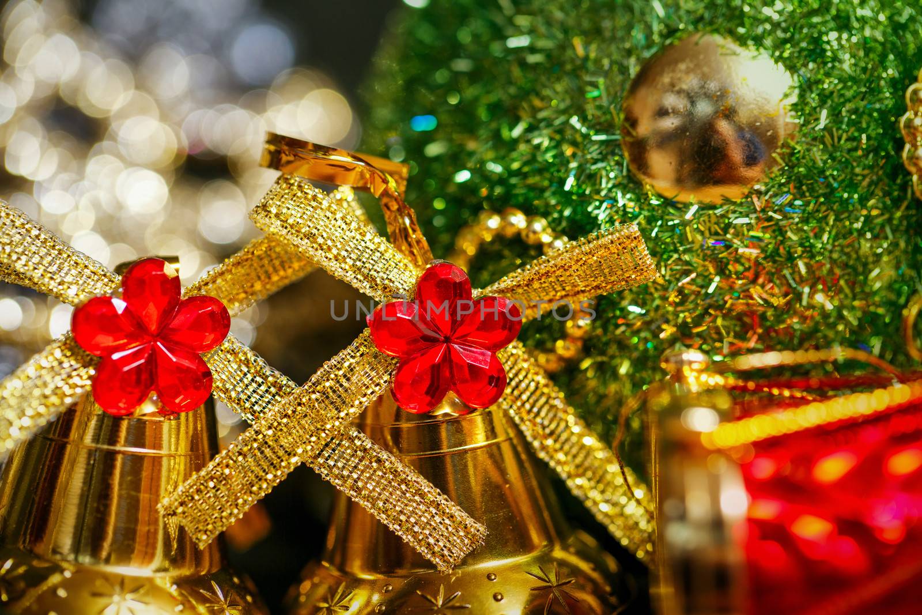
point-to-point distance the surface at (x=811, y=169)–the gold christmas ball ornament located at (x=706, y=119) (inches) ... 0.6
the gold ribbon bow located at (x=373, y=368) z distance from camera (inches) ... 5.1
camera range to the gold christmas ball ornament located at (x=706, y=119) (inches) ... 5.4
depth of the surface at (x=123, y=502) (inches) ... 5.1
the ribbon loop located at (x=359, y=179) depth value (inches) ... 5.4
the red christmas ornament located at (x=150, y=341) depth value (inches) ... 5.0
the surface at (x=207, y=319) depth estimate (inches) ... 5.0
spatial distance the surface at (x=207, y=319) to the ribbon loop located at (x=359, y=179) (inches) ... 1.0
